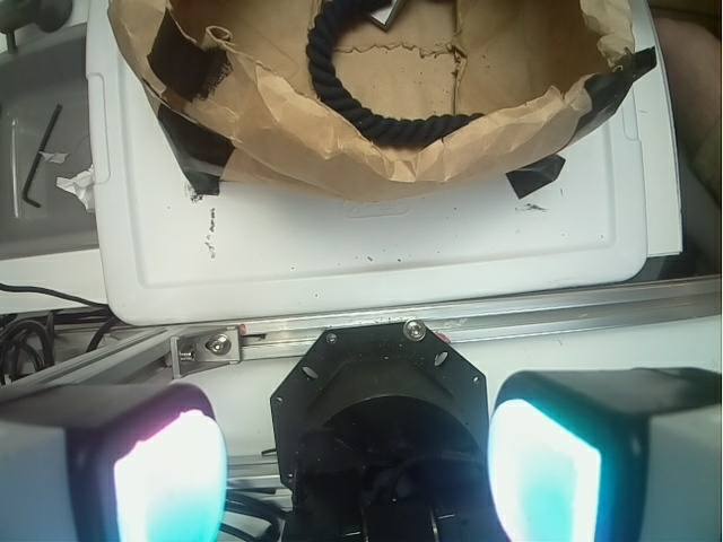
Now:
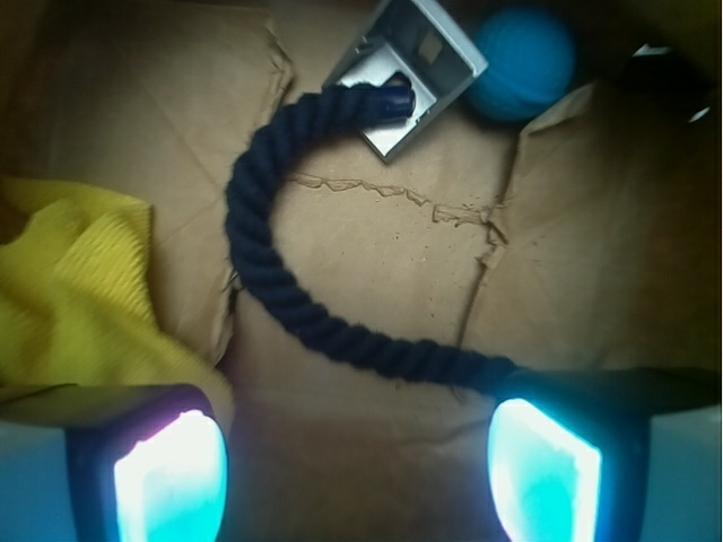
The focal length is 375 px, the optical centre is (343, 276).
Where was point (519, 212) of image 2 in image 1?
[469, 39]
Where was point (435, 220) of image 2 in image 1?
[422, 56]
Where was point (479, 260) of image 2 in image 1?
[453, 73]
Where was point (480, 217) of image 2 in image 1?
[447, 47]
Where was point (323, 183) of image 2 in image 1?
[354, 49]
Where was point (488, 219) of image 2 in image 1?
[452, 46]
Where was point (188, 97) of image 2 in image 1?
[268, 19]
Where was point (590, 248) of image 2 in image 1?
[516, 51]
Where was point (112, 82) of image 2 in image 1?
[224, 19]
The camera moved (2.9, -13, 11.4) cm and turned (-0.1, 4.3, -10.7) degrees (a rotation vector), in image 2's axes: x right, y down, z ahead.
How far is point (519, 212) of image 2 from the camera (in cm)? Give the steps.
Same point in image 1: (469, 39)
Lens distortion: too large to triangulate
Depth by eye ≈ 15.9 cm
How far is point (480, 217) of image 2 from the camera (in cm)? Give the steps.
Same point in image 1: (447, 47)
Lens distortion: too large to triangulate
Depth by eye ≈ 16.2 cm
